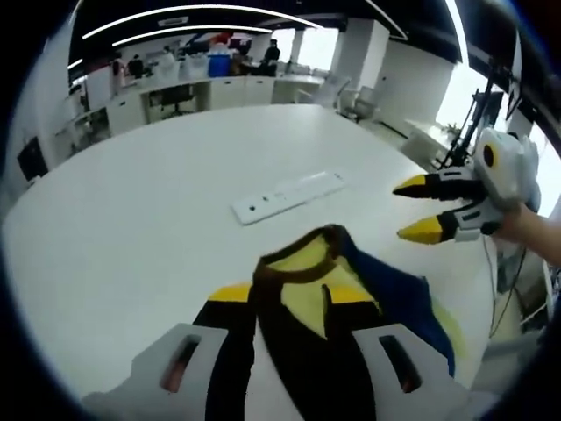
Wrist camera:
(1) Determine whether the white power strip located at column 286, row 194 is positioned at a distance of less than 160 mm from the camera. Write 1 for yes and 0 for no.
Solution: 0
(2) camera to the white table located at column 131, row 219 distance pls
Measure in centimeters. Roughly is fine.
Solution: 25 cm.
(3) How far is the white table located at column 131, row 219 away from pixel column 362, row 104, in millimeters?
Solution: 3616 mm.
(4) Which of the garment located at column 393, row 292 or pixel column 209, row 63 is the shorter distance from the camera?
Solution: The garment located at column 393, row 292.
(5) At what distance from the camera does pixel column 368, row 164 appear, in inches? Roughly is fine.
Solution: 21 in.
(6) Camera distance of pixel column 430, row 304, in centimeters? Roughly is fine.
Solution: 20 cm.
